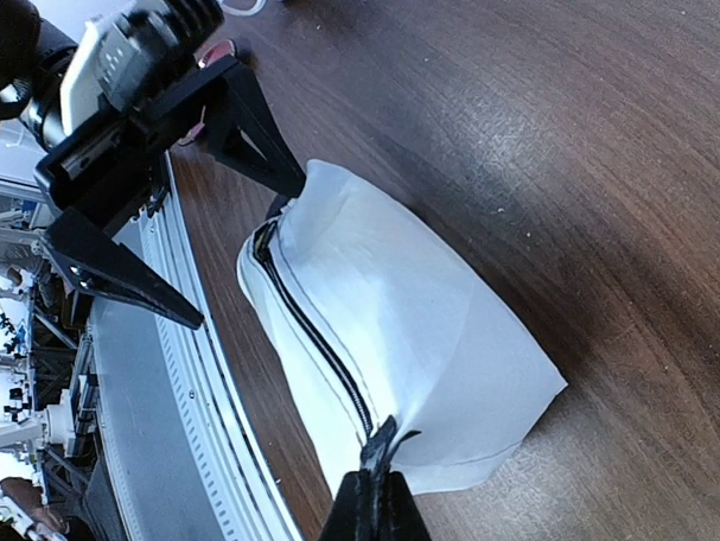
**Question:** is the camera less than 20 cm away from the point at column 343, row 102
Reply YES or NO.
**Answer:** NO

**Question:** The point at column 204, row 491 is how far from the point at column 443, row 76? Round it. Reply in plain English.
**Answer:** The real-world distance between the point at column 443, row 76 and the point at column 204, row 491 is approximately 46 cm.

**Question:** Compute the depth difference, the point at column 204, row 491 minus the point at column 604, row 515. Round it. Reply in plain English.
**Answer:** In this image, the point at column 204, row 491 is behind the point at column 604, row 515 by roughly 23 cm.

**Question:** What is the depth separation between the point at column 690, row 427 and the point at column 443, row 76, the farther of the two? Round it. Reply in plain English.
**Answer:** From the camera, the point at column 443, row 76 is more distant than the point at column 690, row 427 by 12 cm.

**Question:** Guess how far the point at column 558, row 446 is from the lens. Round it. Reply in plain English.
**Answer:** Seen from the camera, the point at column 558, row 446 lies at a depth of 17 cm.

